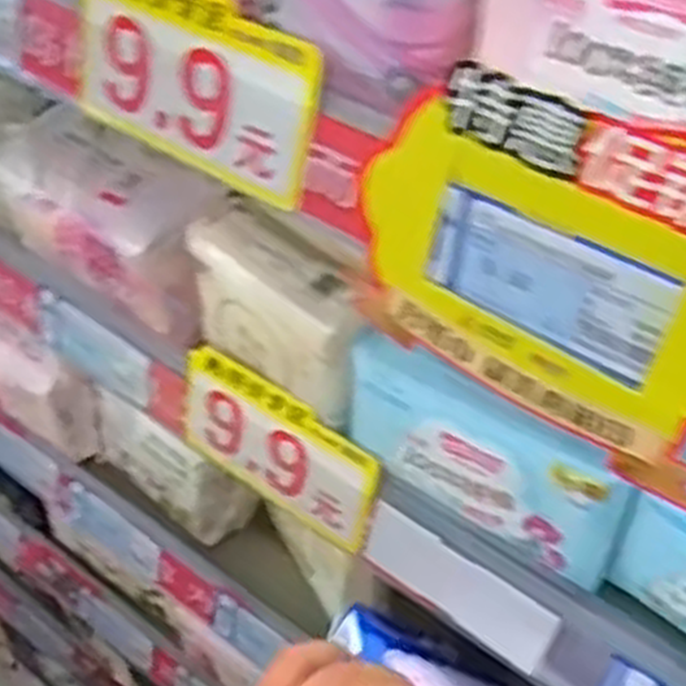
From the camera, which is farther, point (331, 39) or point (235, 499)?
point (235, 499)

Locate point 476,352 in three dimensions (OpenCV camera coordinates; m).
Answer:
(0.045, 0.003, 0.344)

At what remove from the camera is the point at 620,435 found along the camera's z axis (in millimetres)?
325

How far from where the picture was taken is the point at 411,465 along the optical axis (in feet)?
1.517

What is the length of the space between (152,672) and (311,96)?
66.0cm

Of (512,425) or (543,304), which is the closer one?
(543,304)

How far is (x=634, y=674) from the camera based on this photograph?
0.428 meters

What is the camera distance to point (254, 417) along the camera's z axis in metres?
0.514

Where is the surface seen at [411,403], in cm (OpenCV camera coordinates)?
(3.0, 2.6, 44.6)

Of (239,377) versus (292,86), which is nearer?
(292,86)

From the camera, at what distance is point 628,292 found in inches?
11.87

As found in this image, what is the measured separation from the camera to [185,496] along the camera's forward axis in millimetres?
676

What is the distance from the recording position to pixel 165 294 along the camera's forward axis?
0.514 meters

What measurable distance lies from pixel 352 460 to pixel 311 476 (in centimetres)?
3.1

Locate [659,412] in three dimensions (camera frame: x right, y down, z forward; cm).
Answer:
(9.5, 2.1, 31.0)

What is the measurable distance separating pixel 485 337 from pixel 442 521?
151mm

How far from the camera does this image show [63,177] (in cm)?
52.7

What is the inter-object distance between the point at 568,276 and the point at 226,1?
0.157 meters

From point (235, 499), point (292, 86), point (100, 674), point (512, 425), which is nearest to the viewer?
point (292, 86)

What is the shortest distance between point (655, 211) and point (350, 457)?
0.237 metres

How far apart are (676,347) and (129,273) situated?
0.949 ft

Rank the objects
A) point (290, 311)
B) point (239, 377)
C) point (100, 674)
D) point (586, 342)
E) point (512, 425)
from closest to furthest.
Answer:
point (586, 342) < point (512, 425) < point (290, 311) < point (239, 377) < point (100, 674)

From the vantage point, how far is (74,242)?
0.515 meters
